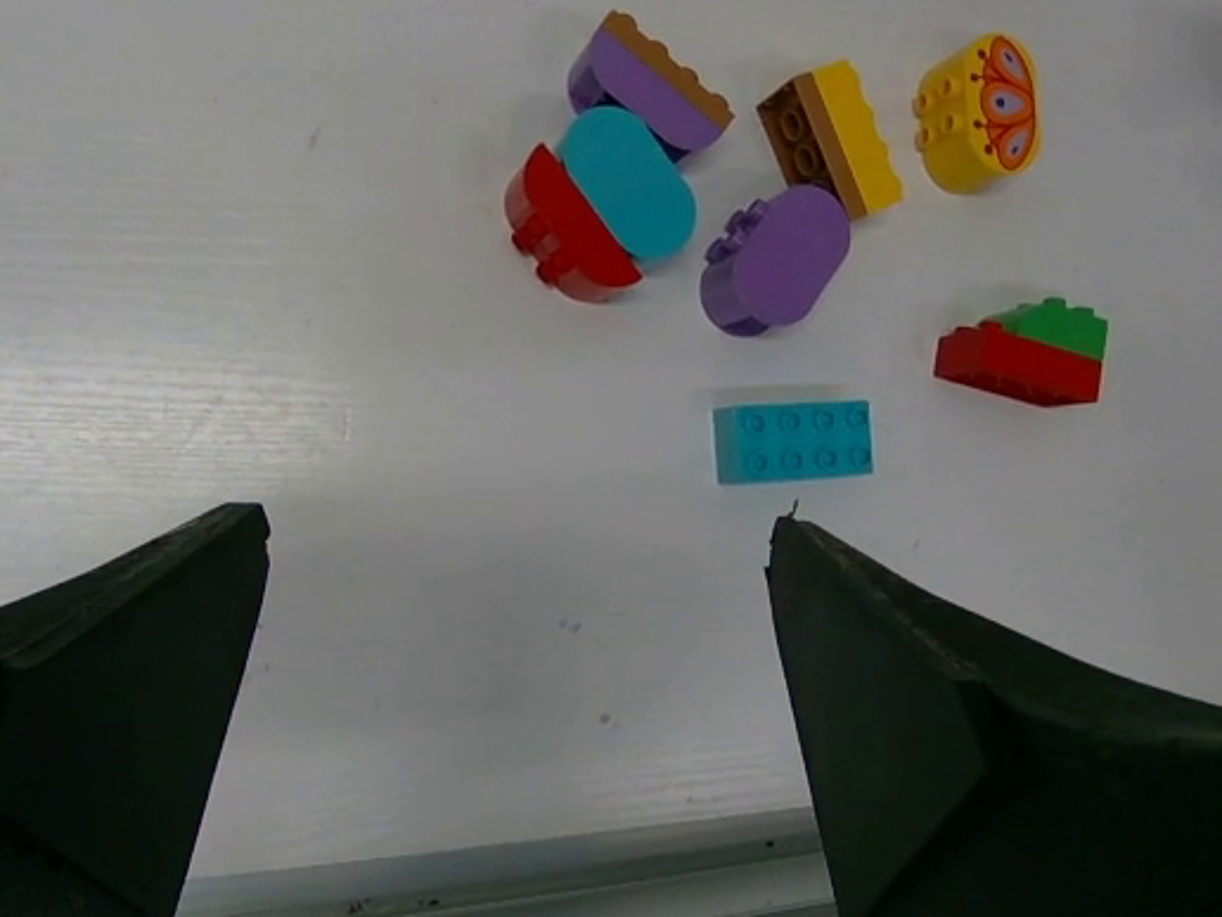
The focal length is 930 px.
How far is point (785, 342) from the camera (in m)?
0.40
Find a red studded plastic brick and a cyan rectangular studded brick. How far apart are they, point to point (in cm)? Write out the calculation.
Red studded plastic brick: pixel (988, 361), depth ~ 39.5 cm
Cyan rectangular studded brick: pixel (789, 439), depth ~ 37.8 cm
Gap in the image plane ~ 9.6 cm
Depth gap = 39.5 - 37.8 = 1.7 cm
Total distance = sqrt(gap in the image plane**2 + depth gap**2) = sqrt(9.6**2 + 1.7**2) = 9.7 cm
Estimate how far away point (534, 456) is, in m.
0.37
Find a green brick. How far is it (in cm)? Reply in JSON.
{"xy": [1073, 328], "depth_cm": 40.7}
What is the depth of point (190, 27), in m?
0.34
